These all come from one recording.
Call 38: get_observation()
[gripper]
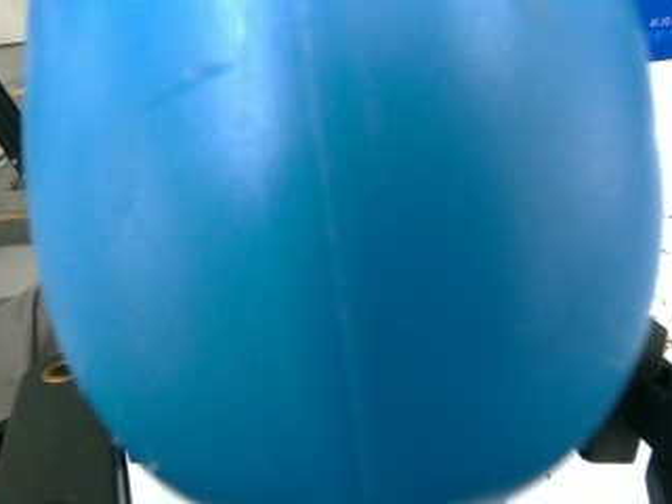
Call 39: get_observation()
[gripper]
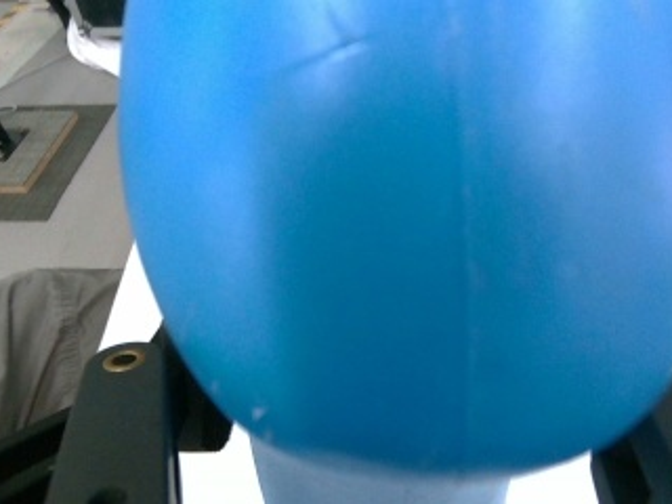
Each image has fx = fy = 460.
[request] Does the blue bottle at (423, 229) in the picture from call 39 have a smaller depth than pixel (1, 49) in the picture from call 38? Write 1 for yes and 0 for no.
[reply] 1
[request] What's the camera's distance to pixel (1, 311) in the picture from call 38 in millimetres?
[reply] 369
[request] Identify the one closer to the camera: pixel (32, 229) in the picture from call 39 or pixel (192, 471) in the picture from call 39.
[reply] pixel (192, 471) in the picture from call 39
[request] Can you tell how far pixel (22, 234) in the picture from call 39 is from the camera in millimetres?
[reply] 1186
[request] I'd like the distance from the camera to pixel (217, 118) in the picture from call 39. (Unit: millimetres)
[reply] 50
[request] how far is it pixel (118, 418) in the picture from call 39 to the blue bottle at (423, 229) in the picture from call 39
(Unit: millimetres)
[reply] 48
